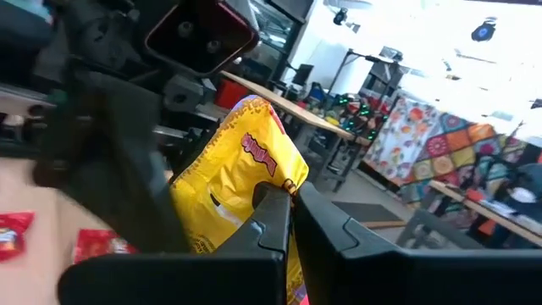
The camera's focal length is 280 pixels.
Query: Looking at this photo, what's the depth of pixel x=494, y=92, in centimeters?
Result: 357.8 centimeters
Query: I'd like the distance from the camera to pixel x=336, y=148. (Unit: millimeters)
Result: 3719 millimeters
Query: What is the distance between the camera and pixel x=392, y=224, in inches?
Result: 143.5 inches
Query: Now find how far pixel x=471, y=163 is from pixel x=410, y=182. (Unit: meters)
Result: 0.748 meters
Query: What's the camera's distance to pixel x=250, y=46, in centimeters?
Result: 15.6 centimeters
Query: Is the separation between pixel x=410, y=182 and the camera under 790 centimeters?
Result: yes
